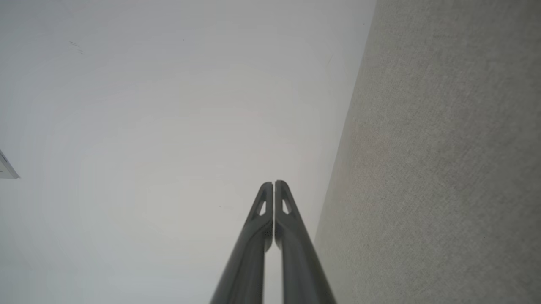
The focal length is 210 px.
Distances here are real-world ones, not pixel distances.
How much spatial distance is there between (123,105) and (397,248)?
2.112ft

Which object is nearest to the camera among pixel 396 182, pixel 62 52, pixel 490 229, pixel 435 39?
pixel 490 229

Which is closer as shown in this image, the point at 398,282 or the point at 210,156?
the point at 398,282

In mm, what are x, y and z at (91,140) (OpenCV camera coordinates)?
(-491, -32, 560)

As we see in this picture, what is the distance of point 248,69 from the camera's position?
50.1 cm

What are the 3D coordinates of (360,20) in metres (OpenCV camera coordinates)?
(0.212, -0.312, 0.482)

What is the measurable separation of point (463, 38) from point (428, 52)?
3.5 centimetres

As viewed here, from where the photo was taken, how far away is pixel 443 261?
15.9 cm

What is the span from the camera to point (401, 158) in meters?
0.214

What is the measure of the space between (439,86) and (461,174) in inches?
2.88

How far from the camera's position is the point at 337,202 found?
396 mm

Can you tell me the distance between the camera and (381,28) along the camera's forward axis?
0.273m

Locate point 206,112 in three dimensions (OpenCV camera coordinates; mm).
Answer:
(-166, -102, 545)

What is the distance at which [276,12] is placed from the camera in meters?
0.474

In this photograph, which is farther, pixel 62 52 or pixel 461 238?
pixel 62 52

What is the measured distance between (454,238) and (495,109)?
9.5 centimetres

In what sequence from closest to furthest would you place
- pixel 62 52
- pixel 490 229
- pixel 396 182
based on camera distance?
pixel 490 229 < pixel 396 182 < pixel 62 52

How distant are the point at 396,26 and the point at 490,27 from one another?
0.126 meters

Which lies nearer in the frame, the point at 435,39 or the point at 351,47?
the point at 435,39

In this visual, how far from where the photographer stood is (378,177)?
10.02 inches

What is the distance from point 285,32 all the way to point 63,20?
506 mm

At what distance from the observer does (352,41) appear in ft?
1.613

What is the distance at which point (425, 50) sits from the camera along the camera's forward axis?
18.6 centimetres
